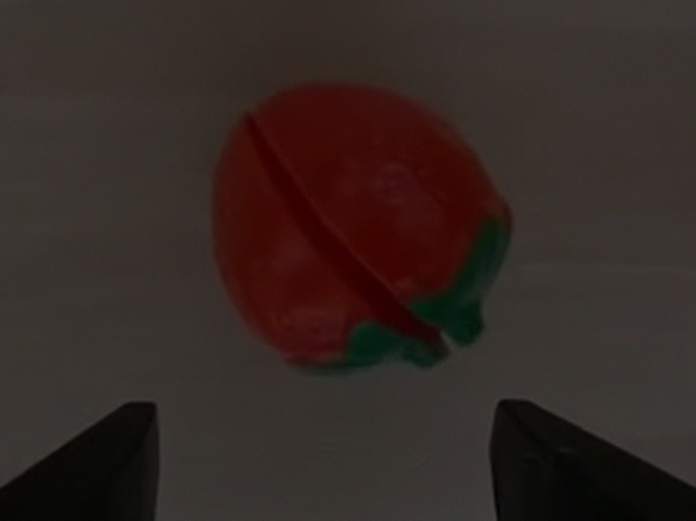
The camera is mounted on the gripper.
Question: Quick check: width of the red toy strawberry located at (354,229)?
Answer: 1.7in.

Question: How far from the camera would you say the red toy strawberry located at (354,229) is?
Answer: 4.5in.

